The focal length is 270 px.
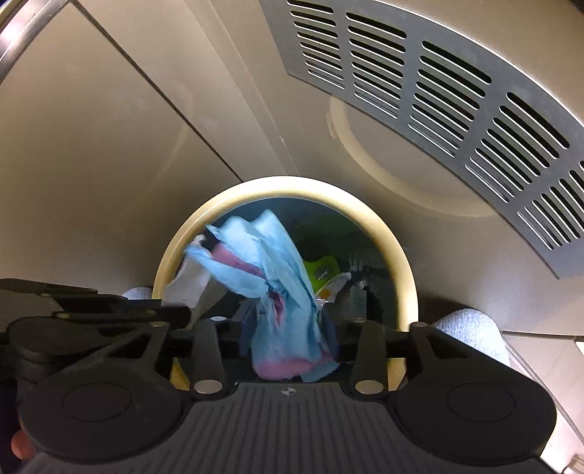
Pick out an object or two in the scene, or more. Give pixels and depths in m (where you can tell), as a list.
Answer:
- tissue (189, 283)
- grey slotted vent (438, 108): 0.105 m

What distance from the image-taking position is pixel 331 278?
45.6 centimetres

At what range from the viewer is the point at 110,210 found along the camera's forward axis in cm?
25.9

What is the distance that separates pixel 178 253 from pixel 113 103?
18.6 centimetres

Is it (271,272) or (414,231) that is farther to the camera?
(414,231)

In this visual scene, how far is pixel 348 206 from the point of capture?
0.260 m

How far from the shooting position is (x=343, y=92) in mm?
152

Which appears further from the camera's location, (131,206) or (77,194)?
(131,206)

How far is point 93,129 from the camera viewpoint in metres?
0.184

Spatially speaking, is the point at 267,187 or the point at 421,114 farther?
the point at 267,187

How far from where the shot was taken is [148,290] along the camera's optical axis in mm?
383

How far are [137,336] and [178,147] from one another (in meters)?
0.256

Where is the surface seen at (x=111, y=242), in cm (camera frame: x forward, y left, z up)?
(28.6, 22.3, 0.0)

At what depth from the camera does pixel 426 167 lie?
15.6cm

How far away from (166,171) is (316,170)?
18.4 cm

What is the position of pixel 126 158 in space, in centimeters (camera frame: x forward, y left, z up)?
(23.4, 16.8, 8.7)

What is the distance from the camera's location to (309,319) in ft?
0.448

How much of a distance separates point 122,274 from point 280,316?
30.6 centimetres
